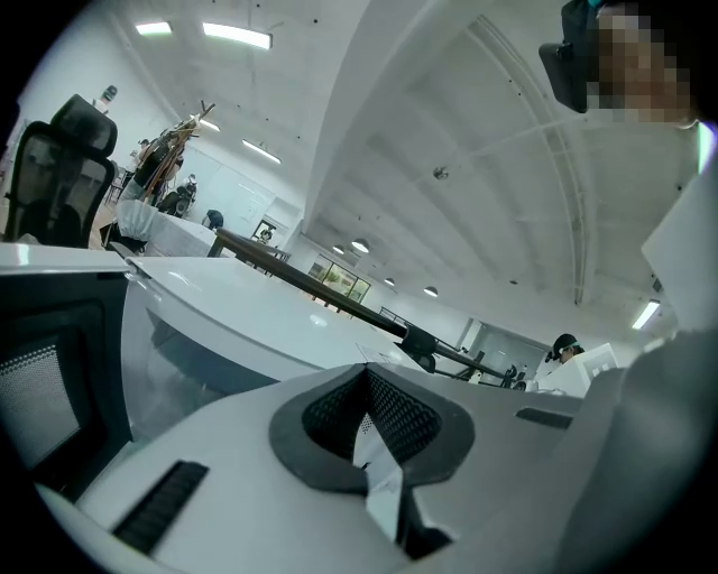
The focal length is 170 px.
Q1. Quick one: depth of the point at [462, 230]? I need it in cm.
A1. 333.6 centimeters

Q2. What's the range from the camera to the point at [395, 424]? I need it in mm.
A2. 75 millimeters

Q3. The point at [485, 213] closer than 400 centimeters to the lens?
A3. Yes

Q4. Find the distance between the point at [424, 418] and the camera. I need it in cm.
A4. 6.0 centimeters

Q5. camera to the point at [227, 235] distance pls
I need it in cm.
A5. 67.9 centimeters

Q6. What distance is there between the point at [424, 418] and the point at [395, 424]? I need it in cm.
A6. 2.4 centimeters

